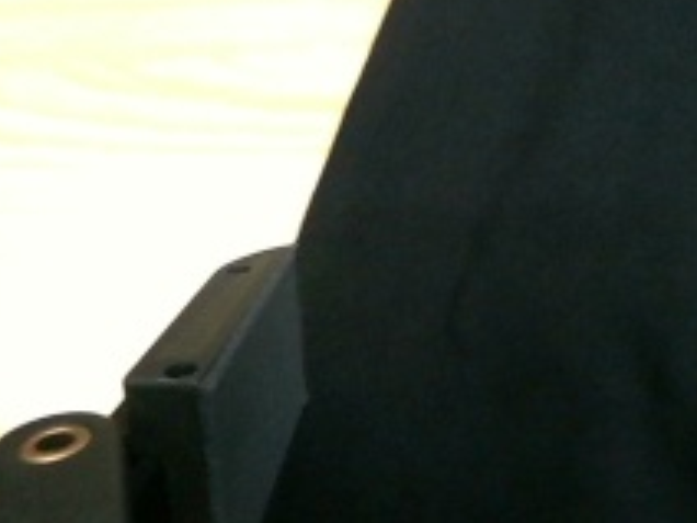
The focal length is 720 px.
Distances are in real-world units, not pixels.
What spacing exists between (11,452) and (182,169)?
86 millimetres

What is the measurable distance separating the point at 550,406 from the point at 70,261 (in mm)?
89

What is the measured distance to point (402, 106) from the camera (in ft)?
0.495

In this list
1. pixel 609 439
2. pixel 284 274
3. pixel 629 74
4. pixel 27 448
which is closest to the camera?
pixel 27 448

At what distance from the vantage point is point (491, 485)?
0.112 metres

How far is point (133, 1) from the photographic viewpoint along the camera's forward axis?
169 millimetres

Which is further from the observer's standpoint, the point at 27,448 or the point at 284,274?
the point at 284,274

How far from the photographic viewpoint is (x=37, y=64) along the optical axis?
15.9 cm

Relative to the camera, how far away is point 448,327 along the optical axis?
0.126 m

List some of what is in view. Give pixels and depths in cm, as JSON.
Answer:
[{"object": "dark cloth", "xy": [659, 57], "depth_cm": 15.5}]

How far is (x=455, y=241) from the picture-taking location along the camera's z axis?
0.134 metres

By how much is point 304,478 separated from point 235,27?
4.08 inches

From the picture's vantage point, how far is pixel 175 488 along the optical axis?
72 mm

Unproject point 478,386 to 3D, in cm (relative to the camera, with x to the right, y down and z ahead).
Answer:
(2.2, 2.1, 12.0)

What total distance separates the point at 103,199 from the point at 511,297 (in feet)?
0.260

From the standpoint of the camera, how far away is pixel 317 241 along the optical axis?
0.135 m

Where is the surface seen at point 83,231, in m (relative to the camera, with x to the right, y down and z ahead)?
(-0.048, -0.006, 0.138)

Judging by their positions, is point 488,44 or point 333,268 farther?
point 488,44
